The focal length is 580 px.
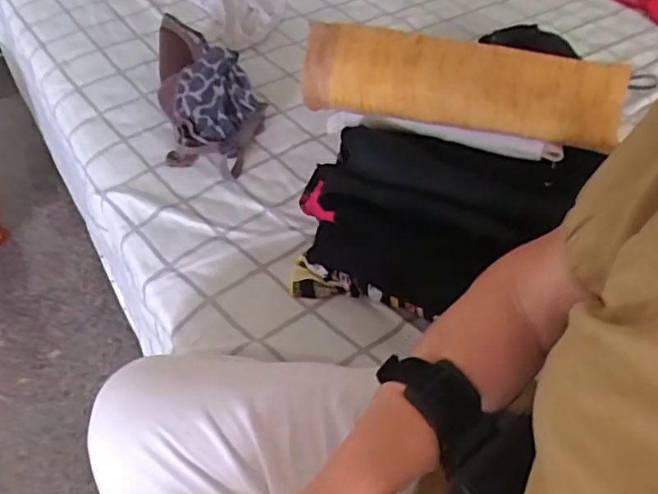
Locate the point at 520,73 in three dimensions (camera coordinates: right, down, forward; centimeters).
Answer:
(17.9, -16.2, 54.2)

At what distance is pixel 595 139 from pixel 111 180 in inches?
20.65

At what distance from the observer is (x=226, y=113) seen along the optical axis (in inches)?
28.04

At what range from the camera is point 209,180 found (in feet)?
2.23

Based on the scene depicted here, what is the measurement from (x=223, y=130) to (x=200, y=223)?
0.409 ft

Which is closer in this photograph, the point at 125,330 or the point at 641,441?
the point at 641,441

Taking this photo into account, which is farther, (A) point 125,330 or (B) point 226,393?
(A) point 125,330

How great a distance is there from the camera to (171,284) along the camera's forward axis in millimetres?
591

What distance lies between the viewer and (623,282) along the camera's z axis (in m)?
0.23

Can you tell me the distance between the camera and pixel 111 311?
40.21 inches

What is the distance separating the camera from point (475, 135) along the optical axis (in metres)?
0.55

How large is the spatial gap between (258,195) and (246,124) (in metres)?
0.09

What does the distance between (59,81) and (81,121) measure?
0.11m

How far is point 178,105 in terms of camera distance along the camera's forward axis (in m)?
0.70

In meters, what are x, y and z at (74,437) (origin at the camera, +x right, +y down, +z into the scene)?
(-0.384, 0.287, 0.873)

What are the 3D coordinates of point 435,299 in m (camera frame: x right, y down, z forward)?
(0.101, 0.050, 0.551)

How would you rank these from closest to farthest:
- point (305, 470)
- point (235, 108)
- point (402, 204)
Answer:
point (305, 470) → point (402, 204) → point (235, 108)

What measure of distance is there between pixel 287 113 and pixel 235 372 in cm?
43.9

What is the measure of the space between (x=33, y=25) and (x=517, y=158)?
0.81m

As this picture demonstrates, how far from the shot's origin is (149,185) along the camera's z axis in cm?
67.6

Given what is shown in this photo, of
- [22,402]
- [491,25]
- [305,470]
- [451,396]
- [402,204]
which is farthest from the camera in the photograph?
[491,25]

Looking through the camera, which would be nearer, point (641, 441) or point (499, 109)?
point (641, 441)

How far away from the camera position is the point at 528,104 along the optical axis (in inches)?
21.05
